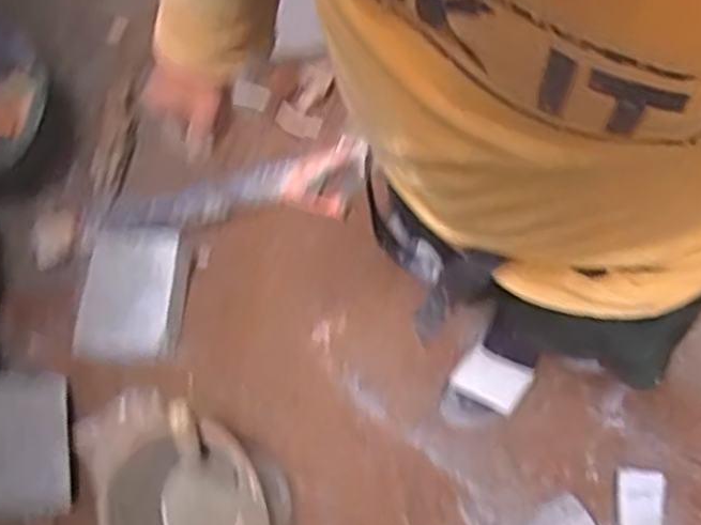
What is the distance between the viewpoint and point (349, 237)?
1.385m

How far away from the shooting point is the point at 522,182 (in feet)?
1.254

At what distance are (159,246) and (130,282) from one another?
0.081 metres

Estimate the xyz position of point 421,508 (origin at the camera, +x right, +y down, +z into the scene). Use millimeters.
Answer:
(111, 388, 1249)

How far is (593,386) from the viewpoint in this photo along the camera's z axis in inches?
50.36

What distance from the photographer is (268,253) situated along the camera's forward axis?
1414 mm

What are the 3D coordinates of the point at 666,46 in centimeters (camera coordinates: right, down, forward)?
(9.7, -6.6, 24.5)

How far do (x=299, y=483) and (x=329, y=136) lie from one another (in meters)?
0.595

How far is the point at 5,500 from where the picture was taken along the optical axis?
126.3 cm

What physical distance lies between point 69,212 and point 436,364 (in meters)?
0.714

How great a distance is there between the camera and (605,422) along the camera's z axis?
49.51 inches

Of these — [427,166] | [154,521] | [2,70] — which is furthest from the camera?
[2,70]

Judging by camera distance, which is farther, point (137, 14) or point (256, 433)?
point (137, 14)

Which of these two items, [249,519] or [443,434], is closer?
[249,519]

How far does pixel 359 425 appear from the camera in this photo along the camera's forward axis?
1290 mm

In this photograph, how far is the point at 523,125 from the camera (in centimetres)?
34.1

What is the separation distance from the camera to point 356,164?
141.5cm

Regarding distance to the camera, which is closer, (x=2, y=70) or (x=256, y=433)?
(x=256, y=433)

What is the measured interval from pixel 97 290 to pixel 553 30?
1265 mm

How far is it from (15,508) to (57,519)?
8.0 centimetres

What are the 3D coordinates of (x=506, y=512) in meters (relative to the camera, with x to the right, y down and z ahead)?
(0.244, 0.391, 1.229)

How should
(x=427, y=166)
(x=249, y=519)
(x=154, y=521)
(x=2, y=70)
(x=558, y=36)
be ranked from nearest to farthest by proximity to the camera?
(x=558, y=36)
(x=427, y=166)
(x=249, y=519)
(x=154, y=521)
(x=2, y=70)

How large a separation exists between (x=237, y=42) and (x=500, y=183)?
283 mm
